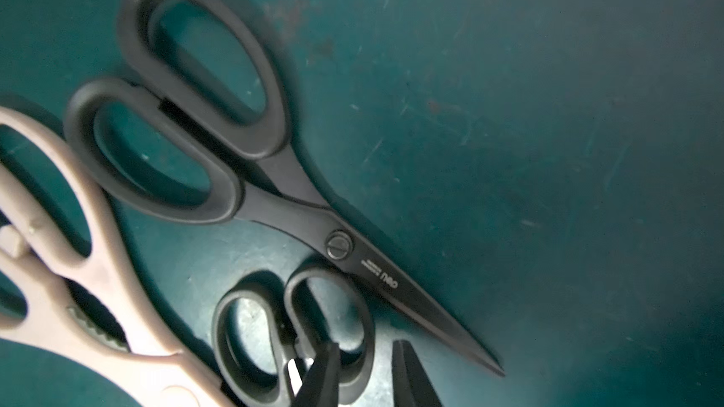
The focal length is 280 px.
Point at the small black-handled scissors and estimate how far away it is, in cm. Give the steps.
Position in the image: (294, 337)
Edge pixels: (212, 333), (370, 372)
Size in the image = sqrt((370 - 212)^2 + (372 - 333)^2) = 163 px
Actual size: about 6.3 cm
Depth = focal length * actual size / size in the image = 280 * 6.3 / 163 = 10.8 cm
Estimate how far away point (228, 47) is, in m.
0.105
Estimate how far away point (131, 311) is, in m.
0.112
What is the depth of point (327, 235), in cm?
10.4
